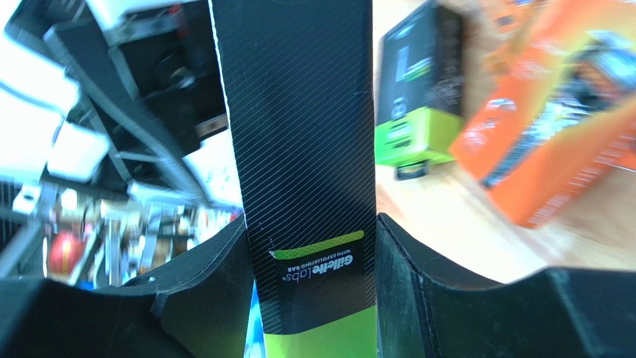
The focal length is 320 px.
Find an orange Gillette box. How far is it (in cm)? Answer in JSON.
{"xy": [537, 147], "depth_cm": 23.0}
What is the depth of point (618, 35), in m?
0.20
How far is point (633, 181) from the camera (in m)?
0.22
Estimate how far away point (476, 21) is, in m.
0.37
